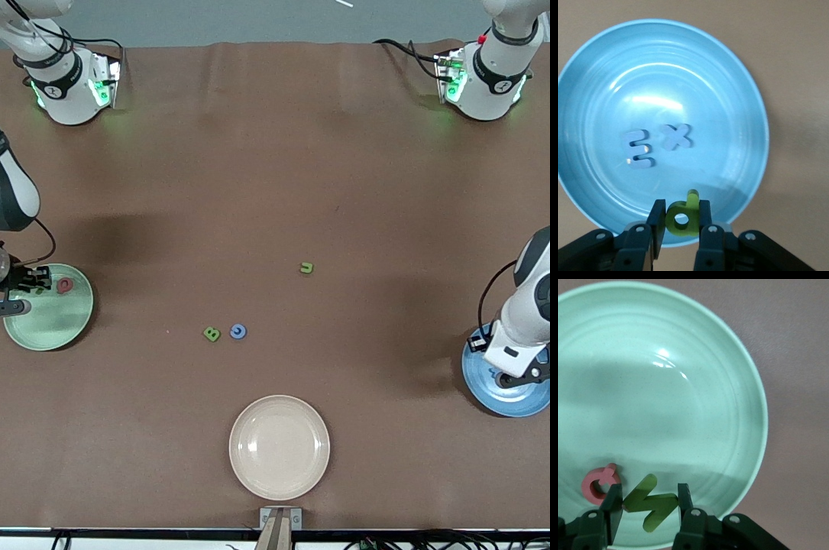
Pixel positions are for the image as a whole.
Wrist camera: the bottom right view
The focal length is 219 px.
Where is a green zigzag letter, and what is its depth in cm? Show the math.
Location: (650, 505)
Opposite edges: (634, 487), (665, 518)
Apparent span = √((665 - 634)² + (518 - 487)²) = 44 px
Actual span ≈ 3.0 cm
Distance = focal length × actual span / apparent span = 219 × 3.0 / 44 = 14.9 cm
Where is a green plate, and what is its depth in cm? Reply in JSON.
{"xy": [629, 363], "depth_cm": 16.4}
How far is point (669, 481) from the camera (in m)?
0.182
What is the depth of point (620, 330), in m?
0.158
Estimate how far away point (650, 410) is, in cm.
17.1
